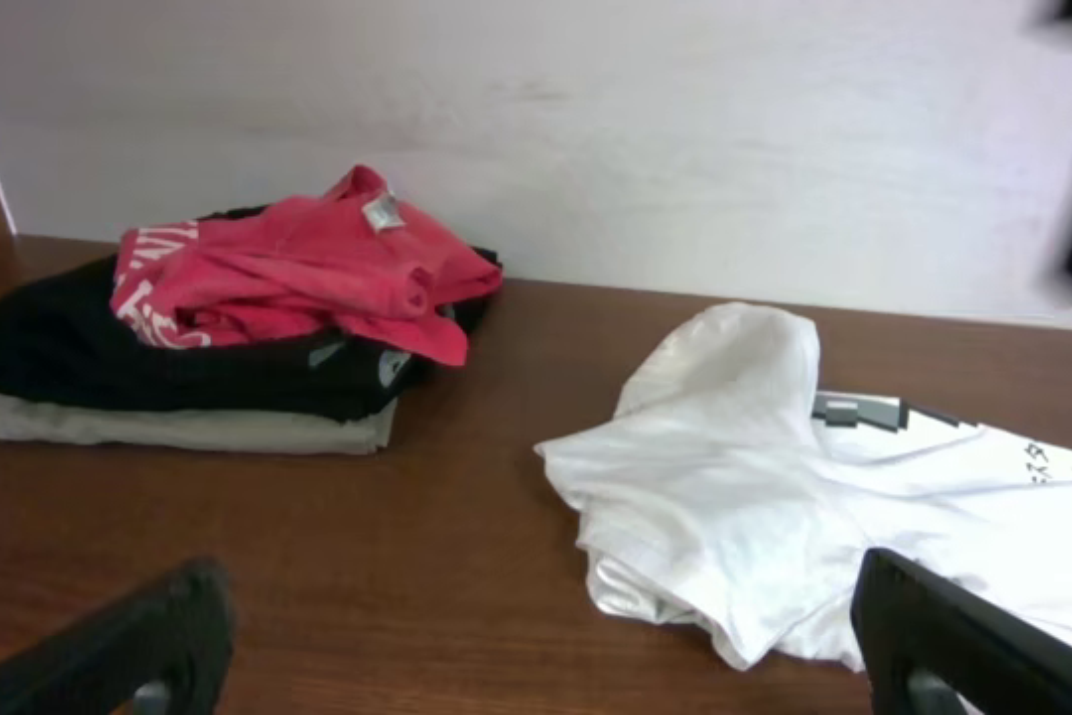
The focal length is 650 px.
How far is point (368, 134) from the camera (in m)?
0.579
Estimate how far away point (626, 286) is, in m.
0.637
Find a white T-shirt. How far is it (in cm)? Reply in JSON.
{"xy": [747, 477], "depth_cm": 32.8}
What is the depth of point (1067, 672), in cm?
6.0
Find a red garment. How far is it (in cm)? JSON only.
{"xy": [278, 275], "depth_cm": 40.0}
